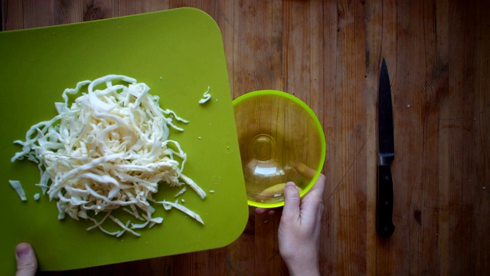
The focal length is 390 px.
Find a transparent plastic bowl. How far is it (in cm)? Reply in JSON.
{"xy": [277, 146], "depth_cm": 63.3}
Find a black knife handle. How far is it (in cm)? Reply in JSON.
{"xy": [384, 202], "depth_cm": 61.8}
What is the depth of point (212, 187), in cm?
55.0
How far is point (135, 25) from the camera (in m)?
0.548
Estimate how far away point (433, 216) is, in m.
0.635
